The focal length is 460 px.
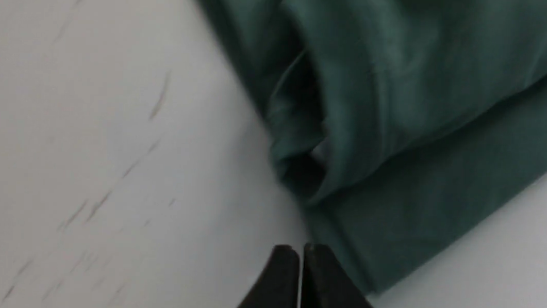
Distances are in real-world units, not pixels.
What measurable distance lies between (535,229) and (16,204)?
277 mm

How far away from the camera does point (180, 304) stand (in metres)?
0.245

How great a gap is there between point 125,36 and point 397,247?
0.183 m

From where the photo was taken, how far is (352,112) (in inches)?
7.94

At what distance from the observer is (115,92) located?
256 millimetres

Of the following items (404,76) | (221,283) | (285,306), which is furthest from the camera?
(221,283)

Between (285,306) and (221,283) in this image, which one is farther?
(221,283)

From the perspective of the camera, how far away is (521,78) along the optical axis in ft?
0.707

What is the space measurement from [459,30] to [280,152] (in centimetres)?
9.5

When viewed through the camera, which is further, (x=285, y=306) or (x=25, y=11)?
(x=25, y=11)

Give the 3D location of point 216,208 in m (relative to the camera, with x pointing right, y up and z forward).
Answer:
(-0.031, -0.029, 0.251)

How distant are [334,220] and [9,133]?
7.03 inches

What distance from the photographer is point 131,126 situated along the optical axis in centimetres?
25.5

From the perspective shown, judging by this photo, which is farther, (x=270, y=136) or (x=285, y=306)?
(x=270, y=136)

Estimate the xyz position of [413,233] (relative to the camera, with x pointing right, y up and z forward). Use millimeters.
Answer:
(71, -40, 233)

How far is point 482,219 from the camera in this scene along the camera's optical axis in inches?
9.36

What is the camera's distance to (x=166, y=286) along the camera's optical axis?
0.809 ft

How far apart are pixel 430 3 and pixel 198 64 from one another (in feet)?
0.403

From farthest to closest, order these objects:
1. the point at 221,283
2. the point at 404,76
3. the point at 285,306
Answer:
the point at 221,283, the point at 404,76, the point at 285,306

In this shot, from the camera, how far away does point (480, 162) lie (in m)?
0.239

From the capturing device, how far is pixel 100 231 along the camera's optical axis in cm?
25.0

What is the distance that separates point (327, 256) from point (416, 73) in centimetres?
12.6

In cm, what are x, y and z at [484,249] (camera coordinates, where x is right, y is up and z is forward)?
(11.3, -5.2, 24.6)
